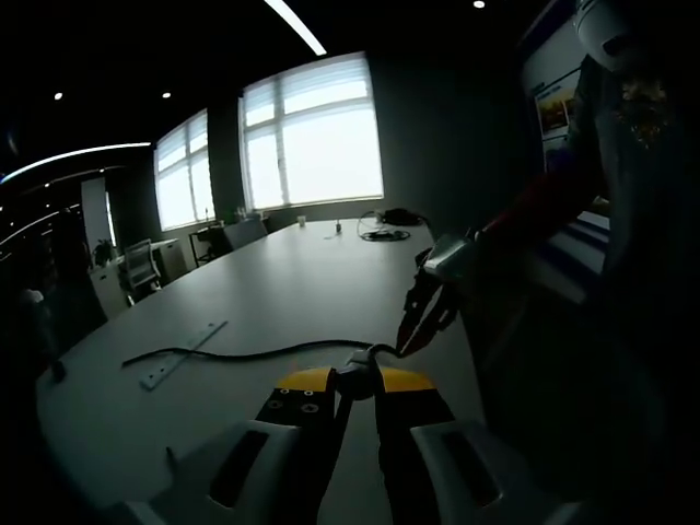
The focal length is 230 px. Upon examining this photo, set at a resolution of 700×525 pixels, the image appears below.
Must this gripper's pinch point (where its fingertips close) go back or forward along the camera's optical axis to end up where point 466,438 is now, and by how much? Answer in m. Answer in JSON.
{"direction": "back", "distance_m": 0.069}

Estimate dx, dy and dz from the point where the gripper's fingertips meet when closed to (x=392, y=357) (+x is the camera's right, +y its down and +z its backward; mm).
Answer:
(64, 102, -263)

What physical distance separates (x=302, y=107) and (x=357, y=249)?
7.288 ft

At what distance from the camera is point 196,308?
60.8cm

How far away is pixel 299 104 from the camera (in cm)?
222.0

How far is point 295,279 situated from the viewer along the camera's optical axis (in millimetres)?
786

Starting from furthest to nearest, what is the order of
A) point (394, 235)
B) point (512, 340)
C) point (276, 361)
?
point (394, 235), point (276, 361), point (512, 340)

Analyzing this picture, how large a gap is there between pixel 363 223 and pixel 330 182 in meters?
1.008

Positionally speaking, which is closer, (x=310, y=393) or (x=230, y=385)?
(x=310, y=393)

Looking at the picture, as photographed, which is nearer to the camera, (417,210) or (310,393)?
(310,393)

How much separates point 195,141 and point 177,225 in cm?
159.5

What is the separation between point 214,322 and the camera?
1.740 ft

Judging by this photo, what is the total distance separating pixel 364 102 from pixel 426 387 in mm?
2669

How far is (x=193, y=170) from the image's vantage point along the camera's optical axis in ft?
9.647

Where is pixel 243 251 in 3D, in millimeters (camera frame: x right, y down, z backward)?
(-685, -88, -1321)

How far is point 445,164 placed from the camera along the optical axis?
2010 millimetres

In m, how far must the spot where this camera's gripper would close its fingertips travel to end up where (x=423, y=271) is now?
0.212

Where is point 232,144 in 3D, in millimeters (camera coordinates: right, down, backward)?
(-1665, -1651, -2549)

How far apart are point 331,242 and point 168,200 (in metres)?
4.170

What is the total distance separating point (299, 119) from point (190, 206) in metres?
2.433

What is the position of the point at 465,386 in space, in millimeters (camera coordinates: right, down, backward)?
(167, 182, -283)

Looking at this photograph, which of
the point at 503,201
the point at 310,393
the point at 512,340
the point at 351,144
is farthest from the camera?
the point at 351,144

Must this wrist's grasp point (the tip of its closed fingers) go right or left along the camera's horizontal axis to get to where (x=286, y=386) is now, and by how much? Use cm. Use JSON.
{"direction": "left", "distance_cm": 3.2}

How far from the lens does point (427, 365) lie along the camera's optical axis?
34.5 centimetres

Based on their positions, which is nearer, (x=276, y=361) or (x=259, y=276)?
(x=276, y=361)

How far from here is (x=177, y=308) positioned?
0.611 meters

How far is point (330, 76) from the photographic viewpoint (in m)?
1.997
